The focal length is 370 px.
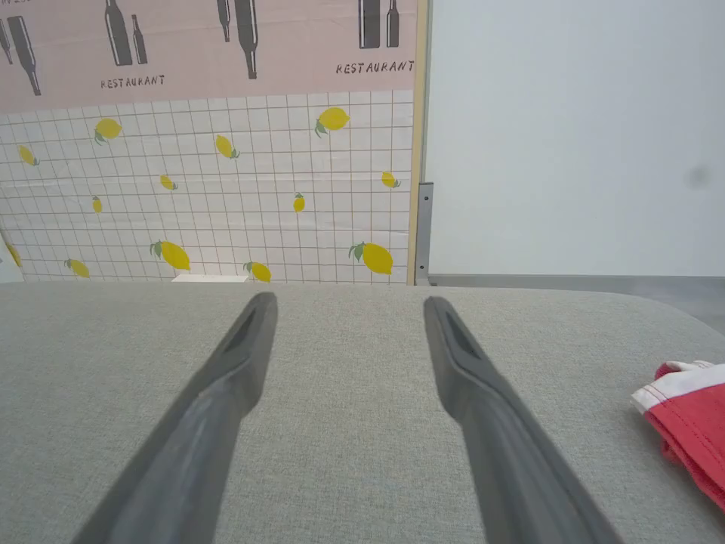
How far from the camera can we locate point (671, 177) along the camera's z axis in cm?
98.8

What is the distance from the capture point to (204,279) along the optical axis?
3.486ft

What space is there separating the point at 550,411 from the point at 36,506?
36.0cm

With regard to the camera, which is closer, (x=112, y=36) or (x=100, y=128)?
(x=112, y=36)

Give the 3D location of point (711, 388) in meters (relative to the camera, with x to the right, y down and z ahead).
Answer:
(0.233, 0.078, 0.257)

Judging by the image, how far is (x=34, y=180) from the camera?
3.204 ft

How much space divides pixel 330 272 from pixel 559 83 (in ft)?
2.38

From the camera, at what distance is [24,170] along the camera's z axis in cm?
96.5

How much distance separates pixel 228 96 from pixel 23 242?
0.82 meters

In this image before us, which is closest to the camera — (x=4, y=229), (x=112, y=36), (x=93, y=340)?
(x=93, y=340)

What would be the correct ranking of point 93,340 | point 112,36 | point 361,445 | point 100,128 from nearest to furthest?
point 361,445, point 93,340, point 112,36, point 100,128

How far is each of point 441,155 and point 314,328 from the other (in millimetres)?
748

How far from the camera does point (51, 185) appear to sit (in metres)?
0.98

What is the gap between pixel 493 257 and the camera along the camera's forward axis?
43.52 inches

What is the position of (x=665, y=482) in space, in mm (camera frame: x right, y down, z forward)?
(190, 132, 239)

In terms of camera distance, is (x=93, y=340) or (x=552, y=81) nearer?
(x=93, y=340)

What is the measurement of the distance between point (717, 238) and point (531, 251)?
485 mm

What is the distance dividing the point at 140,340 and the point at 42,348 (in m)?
0.10

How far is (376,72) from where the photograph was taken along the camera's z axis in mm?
820

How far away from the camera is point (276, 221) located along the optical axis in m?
0.97

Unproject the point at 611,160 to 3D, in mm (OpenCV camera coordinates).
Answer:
(631, -282, 978)

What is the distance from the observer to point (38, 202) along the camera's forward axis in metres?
1.00

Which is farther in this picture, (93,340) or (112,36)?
(112,36)
